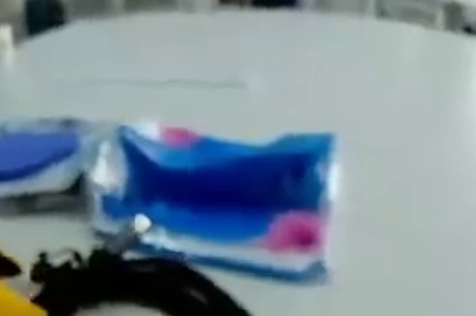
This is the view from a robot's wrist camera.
Question: How wide must the gripper open to fit around the blue pack near (244, 206)? Answer in meters.
Answer: 0.131

Question: What is the distance between the camera and the blue oval sponge? Answer in meters.
Answer: 0.242

Question: Guess how far the blue pack near (244, 206) is from the lens. Answer in meters.
Answer: 0.193

